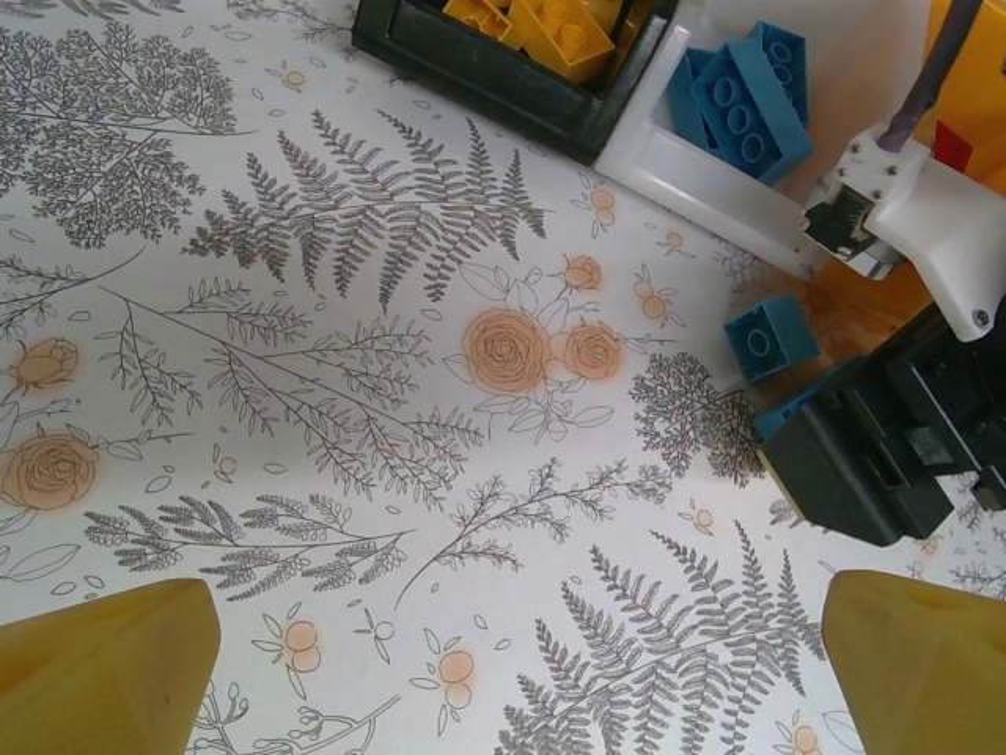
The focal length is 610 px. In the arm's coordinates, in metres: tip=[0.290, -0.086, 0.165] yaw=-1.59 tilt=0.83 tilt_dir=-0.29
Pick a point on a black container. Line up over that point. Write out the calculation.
Black container: at (491, 77)
Going straight down, the gripper lands at: (403, 599)
Offset right in the picture ≈ 0.023 m
Offset up in the picture ≈ 0.214 m
Picture right, in the arm's axes = (cos(yaw), sin(yaw)) = (cos(-1.59), sin(-1.59)) = (-0.019, -1.000)
Picture up, in the arm's axes = (-sin(yaw), cos(yaw)) = (1.000, -0.019)
Move = offset right × picture right + offset up × picture up = 0.023 × (-0.019, -1.000) + 0.214 × (1.000, -0.019) = (0.214, -0.027) m
Target = tip + move = (0.290, -0.086) + (0.214, -0.027) = (0.504, -0.113) m
Length of the move = √(0.214² + (-0.027)²) = 0.216 m
Lined up already (within 0.02 m)? 0.216 ≥ 0.02, so no
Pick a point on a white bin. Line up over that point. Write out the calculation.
White bin: at (865, 43)
Going straight down, the gripper lands at: (403, 599)
Offset right in the picture ≈ 0.226 m
Offset up in the picture ≈ 0.278 m
Picture right, in the arm's axes = (cos(yaw), sin(yaw)) = (cos(-1.59), sin(-1.59)) = (-0.019, -1.000)
Picture up, in the arm's axes = (-sin(yaw), cos(yaw)) = (1.000, -0.019)
Move = offset right × picture right + offset up × picture up = 0.226 × (-0.019, -1.000) + 0.278 × (1.000, -0.019) = (0.274, -0.231) m
Target = tip + move = (0.290, -0.086) + (0.274, -0.231) = (0.564, -0.317) m
Length of the move = √(0.274² + (-0.231)²) = 0.358 m
Lined up already (within 0.02 m)? 0.358 ≥ 0.02, so no
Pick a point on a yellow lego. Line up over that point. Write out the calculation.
Yellow lego: at (563, 38)
Going straight down, the gripper lands at: (403, 599)
Offset right in the picture ≈ 0.062 m
Offset up in the picture ≈ 0.260 m
Picture right, in the arm's axes = (cos(yaw), sin(yaw)) = (cos(-1.59), sin(-1.59)) = (-0.019, -1.000)
Picture up, in the arm's axes = (-sin(yaw), cos(yaw)) = (1.000, -0.019)
Move = offset right × picture right + offset up × picture up = 0.062 × (-0.019, -1.000) + 0.260 × (1.000, -0.019) = (0.259, -0.067) m
Target = tip + move = (0.290, -0.086) + (0.259, -0.067) = (0.549, -0.153) m
Length of the move = √(0.259² + (-0.067)²) = 0.268 m
Lined up already (within 0.02 m)? 0.268 ≥ 0.02, so no
